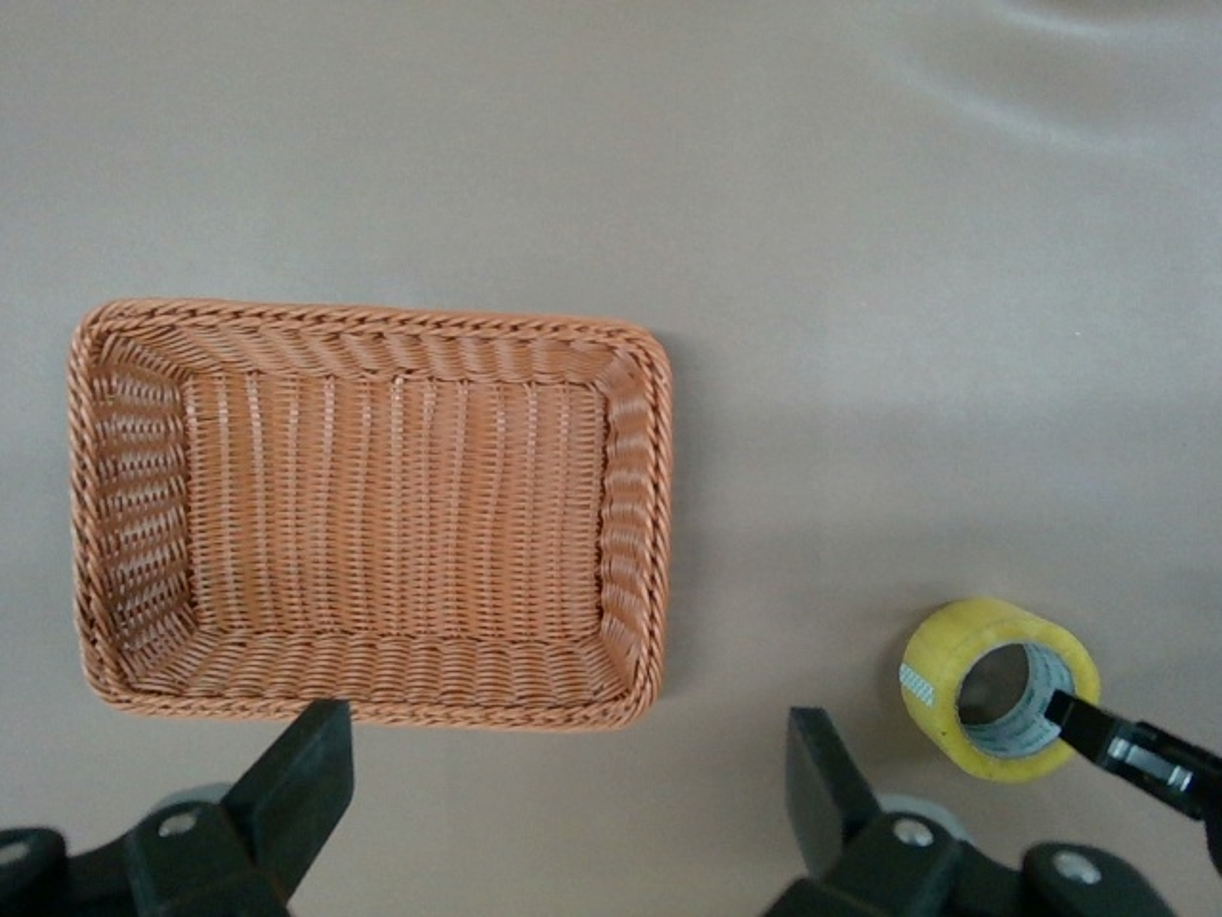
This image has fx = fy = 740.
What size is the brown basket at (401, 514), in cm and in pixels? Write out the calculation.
True span ≈ 34.6 cm
Edge pixels: (73, 503), (667, 526)
Apparent span = √((667 − 73)² + (526 − 503)²) = 594 px
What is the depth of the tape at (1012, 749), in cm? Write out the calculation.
True span ≈ 10.7 cm
Edge pixels: (960, 764), (1030, 614)
Apparent span = √((1030 − 960)² + (764 − 614)²) = 166 px
Depth = focal length × true span / apparent span = 740 × 10.7 / 166 = 47.7 cm
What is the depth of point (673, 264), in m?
0.485
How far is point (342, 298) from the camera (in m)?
0.480
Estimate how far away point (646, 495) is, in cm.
43.7
